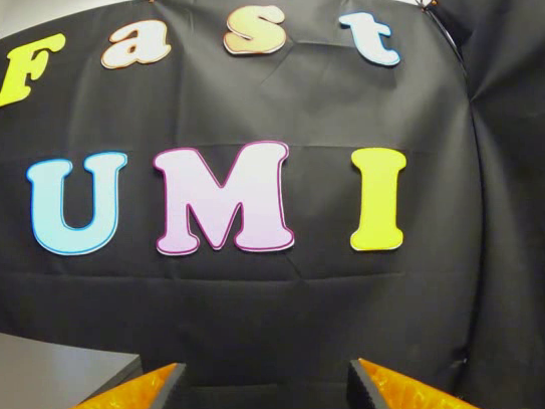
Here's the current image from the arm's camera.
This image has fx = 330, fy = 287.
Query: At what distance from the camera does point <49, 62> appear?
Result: 85 cm
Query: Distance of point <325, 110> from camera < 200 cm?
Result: yes
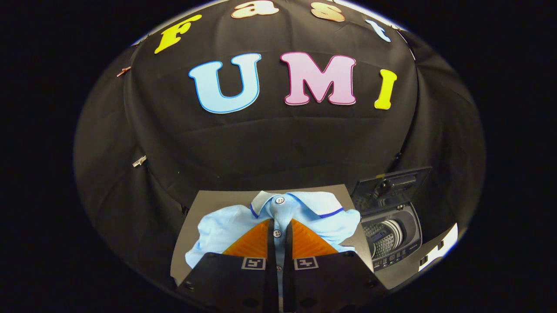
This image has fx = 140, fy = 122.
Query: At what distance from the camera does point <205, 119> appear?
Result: 57 cm
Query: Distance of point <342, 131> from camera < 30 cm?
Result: no
